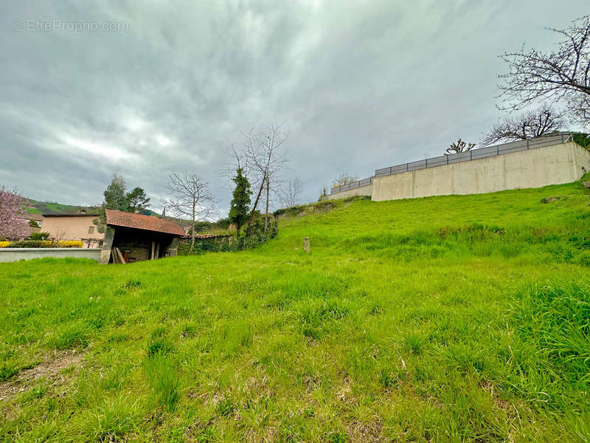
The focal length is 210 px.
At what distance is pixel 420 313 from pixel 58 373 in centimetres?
531

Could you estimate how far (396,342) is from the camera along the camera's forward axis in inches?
115

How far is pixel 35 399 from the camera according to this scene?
2.37 metres

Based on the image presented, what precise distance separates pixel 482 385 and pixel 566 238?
28.0 ft

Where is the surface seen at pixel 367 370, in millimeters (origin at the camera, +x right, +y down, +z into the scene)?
(864, 1767, 2521)

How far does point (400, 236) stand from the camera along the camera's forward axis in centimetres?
1102

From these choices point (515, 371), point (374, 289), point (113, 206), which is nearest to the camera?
point (515, 371)

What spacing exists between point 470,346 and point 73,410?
445 cm

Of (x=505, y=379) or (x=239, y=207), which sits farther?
(x=239, y=207)

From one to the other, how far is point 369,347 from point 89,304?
5.87 m

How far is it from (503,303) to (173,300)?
6577 mm

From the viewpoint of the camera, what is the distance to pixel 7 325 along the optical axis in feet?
12.8

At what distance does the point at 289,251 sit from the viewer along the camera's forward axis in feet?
48.5

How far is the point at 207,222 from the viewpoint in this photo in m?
30.4

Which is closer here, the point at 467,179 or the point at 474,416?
the point at 474,416

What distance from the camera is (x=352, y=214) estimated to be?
86.8ft

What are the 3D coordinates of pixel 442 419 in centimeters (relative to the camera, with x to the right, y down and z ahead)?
(126, 169, 182)

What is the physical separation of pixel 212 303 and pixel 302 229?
1669cm

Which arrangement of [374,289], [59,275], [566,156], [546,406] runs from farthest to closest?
1. [566,156]
2. [59,275]
3. [374,289]
4. [546,406]

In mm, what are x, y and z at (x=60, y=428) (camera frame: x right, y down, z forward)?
(-2152, 1901, 1949)

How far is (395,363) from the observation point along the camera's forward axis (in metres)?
2.55

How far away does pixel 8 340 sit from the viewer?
3455 millimetres

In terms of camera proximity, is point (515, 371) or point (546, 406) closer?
point (546, 406)
